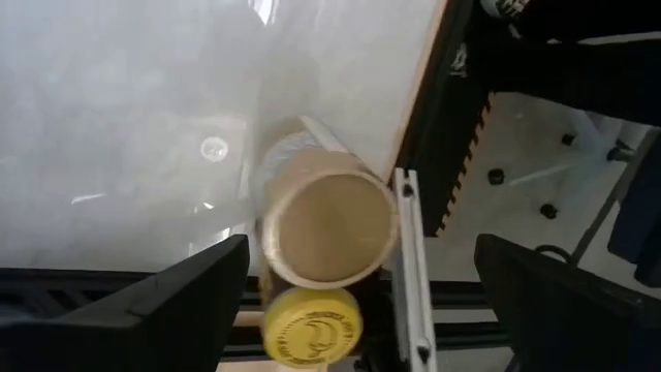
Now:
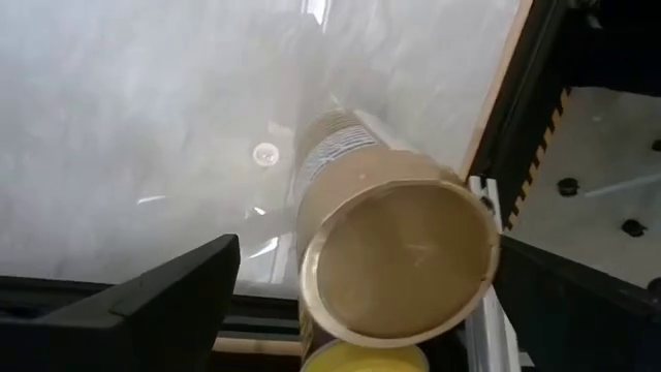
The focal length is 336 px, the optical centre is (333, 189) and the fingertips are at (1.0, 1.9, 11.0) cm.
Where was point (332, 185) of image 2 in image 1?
[285, 178]
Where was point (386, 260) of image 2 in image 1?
[324, 229]
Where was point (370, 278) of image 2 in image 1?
[313, 241]
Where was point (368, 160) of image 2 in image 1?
[311, 158]
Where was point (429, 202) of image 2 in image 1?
[349, 187]
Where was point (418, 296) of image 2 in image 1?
[346, 251]
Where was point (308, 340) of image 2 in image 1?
[269, 295]
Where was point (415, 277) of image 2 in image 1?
[344, 239]
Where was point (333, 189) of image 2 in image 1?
[285, 181]
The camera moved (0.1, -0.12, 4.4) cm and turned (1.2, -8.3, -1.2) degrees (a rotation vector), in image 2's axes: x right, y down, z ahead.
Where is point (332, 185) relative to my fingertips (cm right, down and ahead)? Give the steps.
Match in image 1: (285, 178)
Lens distortion: small
Without the rotation = (285, 178) rotated by (-1.2, 8.3, 1.2) degrees = (334, 185)
Shift in x = 334 - 332 = 2 px, too small to triangulate
Estimated depth ≈ 9.7 cm
Right of the camera = (x - centre x) × depth / focal length = (332 - 333) × 9.7 / 336 = 0.0 cm
Down from the camera = (y - centre y) × depth / focal length = (185 - 189) × 9.7 / 336 = -0.1 cm
Offset = (right, down, depth) - fingertips = (0.0, -0.1, 9.7) - (1.0, 1.9, 11.0) = (-1.0, -2.0, -1.3) cm
Would the fingertips close on that exact spot? no
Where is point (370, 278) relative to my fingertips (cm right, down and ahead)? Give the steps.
Match in image 1: (313, 241)
Lens distortion: small
Without the rotation = (313, 241) rotated by (-1.2, 8.3, 1.2) degrees = (361, 248)
Shift in y = 248 - 278 = -30 px
Pixels from centre = 248 - 189 = 59 px
Depth = (focal length × move down - pixels from centre × move ahead) / shift = (336 × (-0.12) - 59 × 4.4) / (-30) = (-40.32 - 259.6) / (-30) = -299.92 / (-30) = 10.0 cm
Right of the camera = (x - centre x) × depth / focal length = (370 - 333) × 10.0 / 336 = 1.1 cm
Down from the camera = (y - centre y) × depth / focal length = (278 - 189) × 10.0 / 336 = 2.6 cm
Offset = (right, down, depth) - fingertips = (1.1, 2.6, 10.0) - (1.0, 1.9, 11.0) = (0.1, 0.7, -1.0) cm
Would the fingertips close on that exact spot? yes
